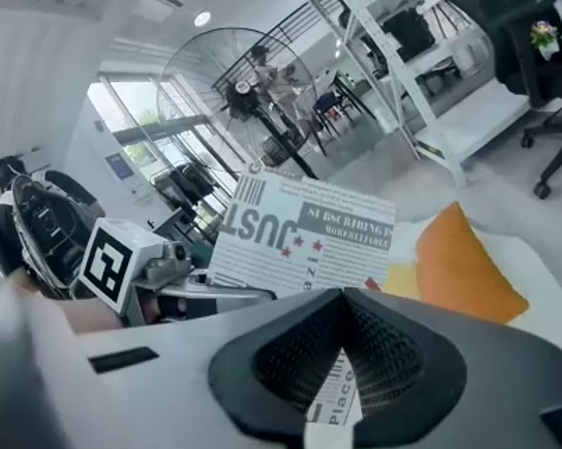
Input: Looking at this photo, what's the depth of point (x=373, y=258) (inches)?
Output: Approximately 7.9 inches.
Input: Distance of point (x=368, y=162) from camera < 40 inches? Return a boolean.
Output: False
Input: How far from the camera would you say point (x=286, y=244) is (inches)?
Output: Approximately 8.3 inches.
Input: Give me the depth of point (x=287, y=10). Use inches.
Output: Approximately 168.2 inches.
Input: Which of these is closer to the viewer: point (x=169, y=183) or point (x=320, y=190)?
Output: Point (x=320, y=190).
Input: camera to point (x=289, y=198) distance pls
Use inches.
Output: Approximately 8.5 inches.
